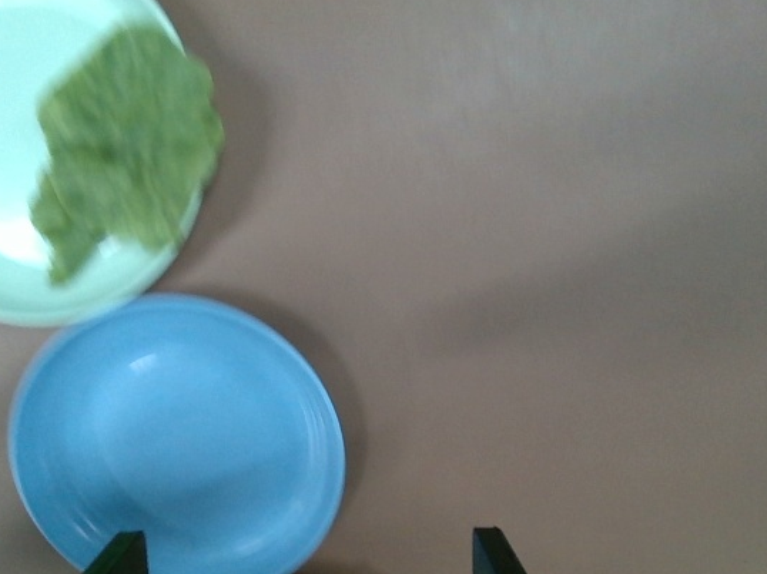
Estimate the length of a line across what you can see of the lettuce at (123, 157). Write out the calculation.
Real span ~ 10.8 cm
Edges: (94, 50), (148, 249)
Span in pixels = sqrt((148 - 94)**2 + (249 - 50)**2) = 206 px
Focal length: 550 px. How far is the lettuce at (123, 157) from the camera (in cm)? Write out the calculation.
Depth = focal length * real span / span in pixels = 550 * 10.8 / 206 = 28.8 cm
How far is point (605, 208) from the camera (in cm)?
32.0
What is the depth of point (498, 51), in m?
0.301
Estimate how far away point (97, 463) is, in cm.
35.0
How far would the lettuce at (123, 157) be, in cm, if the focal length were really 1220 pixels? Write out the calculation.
Depth = focal length * real span / span in pixels = 1220 * 10.8 / 206 = 64.0 cm
